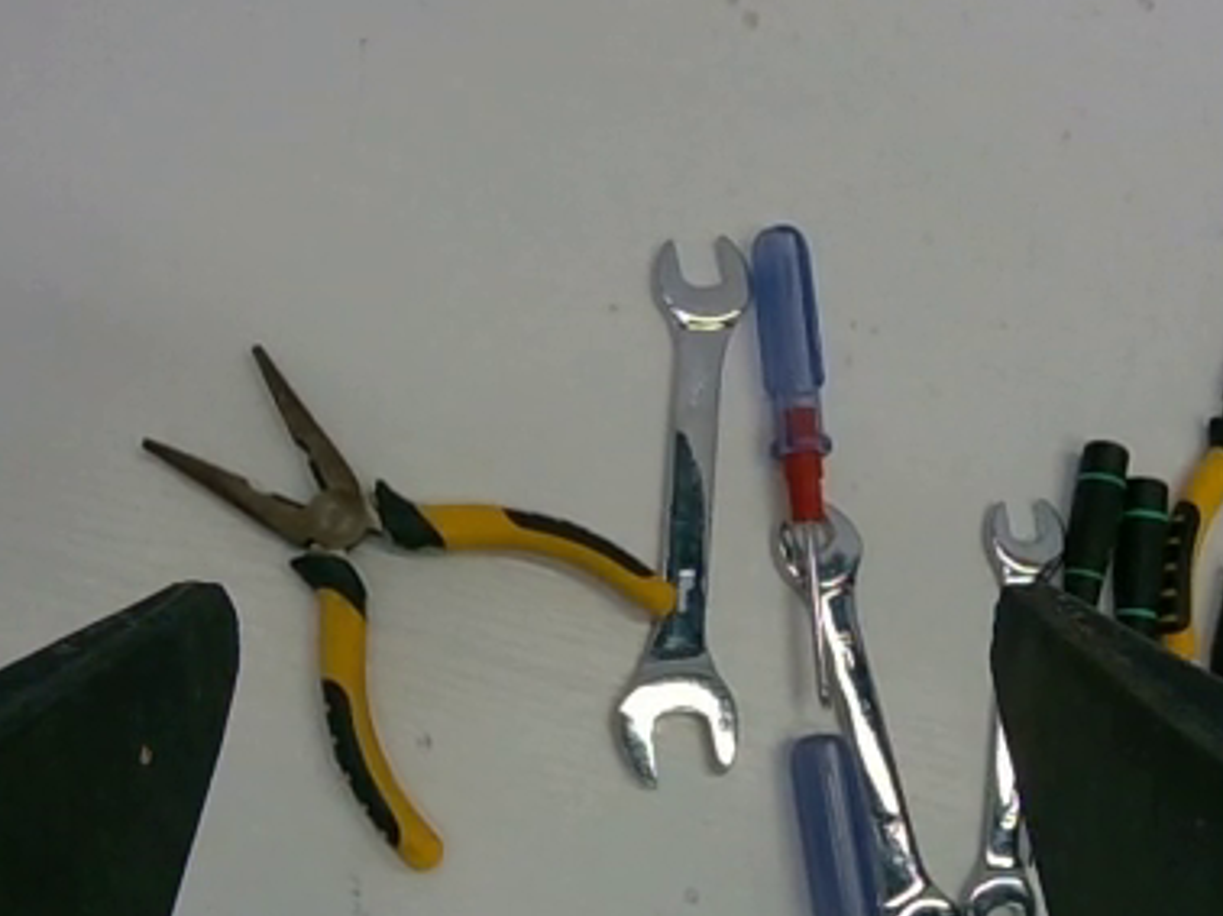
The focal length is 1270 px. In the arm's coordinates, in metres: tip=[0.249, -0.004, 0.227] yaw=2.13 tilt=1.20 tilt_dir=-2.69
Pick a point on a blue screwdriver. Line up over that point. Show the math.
Blue screwdriver: at (826, 778)
Spot straight below the gripper: (431, 761)
Offset right in the image ≈ 0.118 m
Offset up in the image ≈ -0.004 m
Image right, in the arm's axes = (cos(yaw), sin(yaw)) = (cos(2.13), sin(2.13)) = (-0.531, 0.848)
Image up, in the arm's axes = (-sin(yaw), cos(yaw)) = (-0.848, -0.531)
Move = offset right × image right + offset up × image up = 0.118 × (-0.531, 0.848) + (-0.004) × (-0.848, -0.531) = (-0.059, 0.102) m
Target = tip + move = (0.249, -0.004) + (-0.059, 0.102) = (0.190, 0.098) m
Length of the move = √((-0.059)² + 0.102²) = 0.118 m
Lined up before the move (within 0.02 m)? 0.118 ≥ 0.02, so no
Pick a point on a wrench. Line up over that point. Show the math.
Wrench: at (674, 678)
Spot straight below the gripper: (431, 761)
Offset right in the image ≈ 0.072 m
Offset up in the image ≈ 0.026 m
Image right, in the arm's axes = (cos(yaw), sin(yaw)) = (cos(2.13), sin(2.13)) = (-0.531, 0.848)
Image up, in the arm's axes = (-sin(yaw), cos(yaw)) = (-0.848, -0.531)
Move = offset right × image right + offset up × image up = 0.072 × (-0.531, 0.848) + 0.026 × (-0.848, -0.531) = (-0.060, 0.047) m
Target = tip + move = (0.249, -0.004) + (-0.060, 0.047) = (0.189, 0.043) m
Length of the move = √((-0.060)² + 0.047²) = 0.076 m
Lined up before the move (within 0.02 m)? 0.076 ≥ 0.02, so no
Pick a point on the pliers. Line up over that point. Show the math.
Pliers: at (351, 516)
Spot straight below the gripper: (431, 761)
Offset right in the image ≈ -0.028 m
Offset up in the image ≈ 0.068 m
Image right, in the arm's axes = (cos(yaw), sin(yaw)) = (cos(2.13), sin(2.13)) = (-0.531, 0.848)
Image up, in the arm's axes = (-sin(yaw), cos(yaw)) = (-0.848, -0.531)
Move = offset right × image right + offset up × image up = -0.028 × (-0.531, 0.848) + 0.068 × (-0.848, -0.531) = (-0.043, -0.060) m
Target = tip + move = (0.249, -0.004) + (-0.043, -0.060) = (0.206, -0.064) m
Length of the move = √((-0.043)² + (-0.060)²) = 0.074 m
Lined up before the move (within 0.02 m)? 0.074 ≥ 0.02, so no
